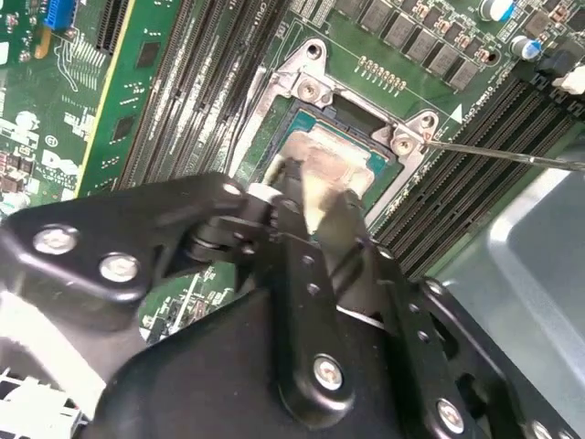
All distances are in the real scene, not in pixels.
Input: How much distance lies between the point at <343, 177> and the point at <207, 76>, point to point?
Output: 2.7 inches.
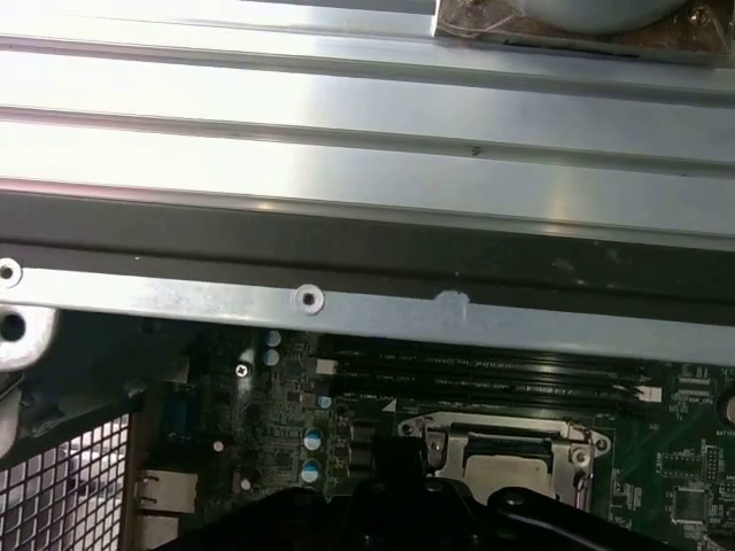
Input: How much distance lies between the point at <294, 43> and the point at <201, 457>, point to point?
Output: 8.7 inches.
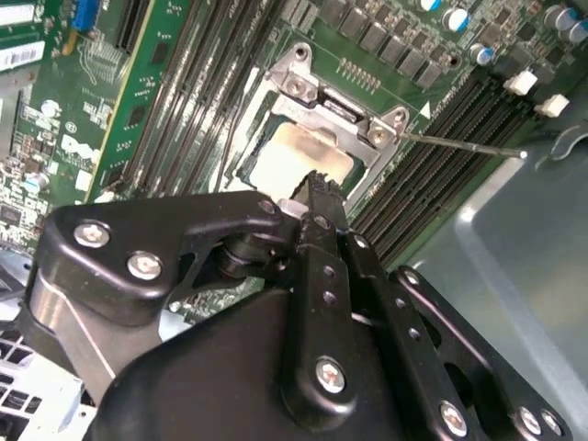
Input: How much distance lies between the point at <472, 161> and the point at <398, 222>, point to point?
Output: 2.0 inches.
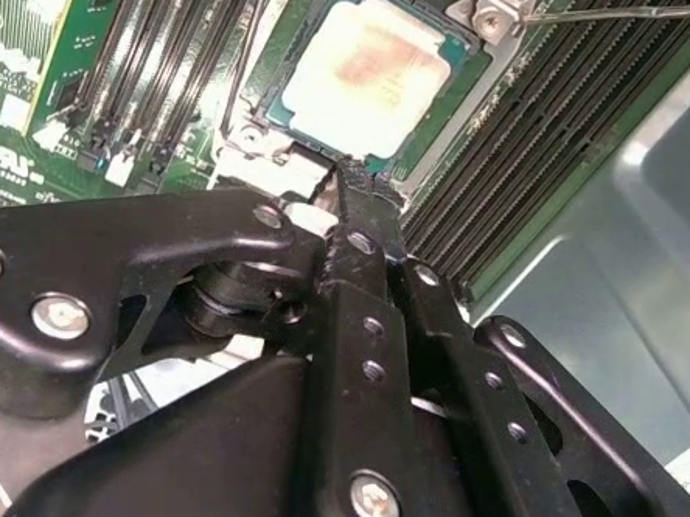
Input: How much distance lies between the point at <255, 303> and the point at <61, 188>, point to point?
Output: 5.6 inches.
